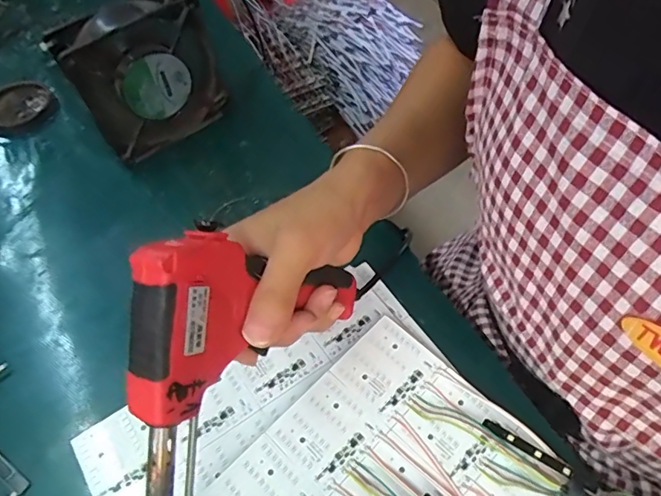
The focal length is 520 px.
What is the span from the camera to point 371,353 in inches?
13.76

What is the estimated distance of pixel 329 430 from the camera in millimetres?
324

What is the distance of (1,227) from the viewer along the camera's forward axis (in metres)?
0.468

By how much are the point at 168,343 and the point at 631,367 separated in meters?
0.206

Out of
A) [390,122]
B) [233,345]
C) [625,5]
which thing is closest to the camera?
[625,5]

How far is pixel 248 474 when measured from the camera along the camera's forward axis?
31.4cm

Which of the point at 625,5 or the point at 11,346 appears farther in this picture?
the point at 11,346

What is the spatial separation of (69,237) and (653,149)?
1.436 feet

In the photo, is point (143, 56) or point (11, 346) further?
point (143, 56)

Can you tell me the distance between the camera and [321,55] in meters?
1.008

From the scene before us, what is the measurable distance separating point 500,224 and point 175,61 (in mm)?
319

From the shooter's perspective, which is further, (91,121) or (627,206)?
(91,121)

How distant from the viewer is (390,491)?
0.983ft

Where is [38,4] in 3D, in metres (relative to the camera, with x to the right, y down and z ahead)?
(-0.356, -0.296, 0.662)

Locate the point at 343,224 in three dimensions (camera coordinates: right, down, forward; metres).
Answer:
(0.008, -0.013, 0.299)

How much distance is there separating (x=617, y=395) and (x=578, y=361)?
0.93 inches

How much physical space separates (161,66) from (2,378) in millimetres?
274

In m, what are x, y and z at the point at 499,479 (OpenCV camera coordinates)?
(0.101, 0.139, 0.299)

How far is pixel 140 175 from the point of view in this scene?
0.488 m

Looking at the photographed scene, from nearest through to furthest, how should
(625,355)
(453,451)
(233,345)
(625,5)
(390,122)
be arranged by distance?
(625,5)
(625,355)
(233,345)
(453,451)
(390,122)

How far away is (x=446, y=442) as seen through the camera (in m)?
0.313

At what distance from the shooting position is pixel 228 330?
0.856 feet

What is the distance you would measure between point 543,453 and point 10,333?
0.386m
